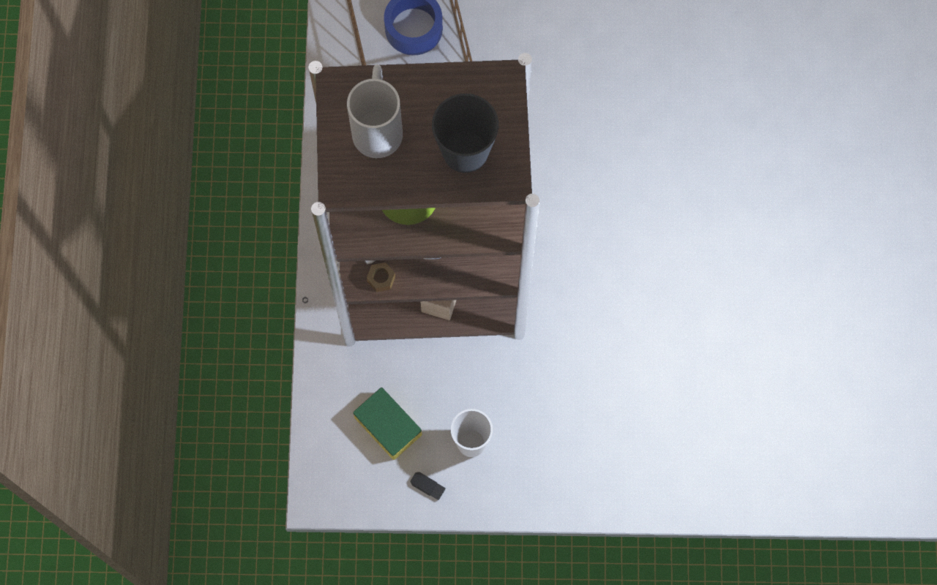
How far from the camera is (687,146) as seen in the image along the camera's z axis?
324.0cm

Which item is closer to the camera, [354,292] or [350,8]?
[354,292]

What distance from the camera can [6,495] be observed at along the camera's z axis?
401.6 cm

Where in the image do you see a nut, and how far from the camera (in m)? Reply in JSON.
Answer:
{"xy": [381, 268], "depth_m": 2.912}

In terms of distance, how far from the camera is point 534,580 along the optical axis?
13.009ft

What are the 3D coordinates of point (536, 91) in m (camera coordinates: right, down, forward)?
(0.118, -0.348, 3.268)

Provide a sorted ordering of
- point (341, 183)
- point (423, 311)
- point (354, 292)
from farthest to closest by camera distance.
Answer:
point (423, 311), point (354, 292), point (341, 183)

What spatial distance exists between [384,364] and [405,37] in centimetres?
57.0

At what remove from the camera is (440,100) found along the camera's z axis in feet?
8.280

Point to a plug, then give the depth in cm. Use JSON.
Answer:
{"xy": [427, 485], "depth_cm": 306.5}

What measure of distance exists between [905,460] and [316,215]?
1160mm

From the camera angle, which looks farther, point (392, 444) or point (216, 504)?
point (216, 504)

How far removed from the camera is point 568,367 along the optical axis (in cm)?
313.1

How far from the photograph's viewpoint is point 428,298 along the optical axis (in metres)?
2.916

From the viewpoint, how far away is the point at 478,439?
3.093m

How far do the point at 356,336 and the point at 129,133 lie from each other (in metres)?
0.657

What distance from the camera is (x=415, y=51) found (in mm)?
3271

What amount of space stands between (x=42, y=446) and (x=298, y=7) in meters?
1.783

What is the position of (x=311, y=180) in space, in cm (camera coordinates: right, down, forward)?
(-26.8, -19.2, 322.3)
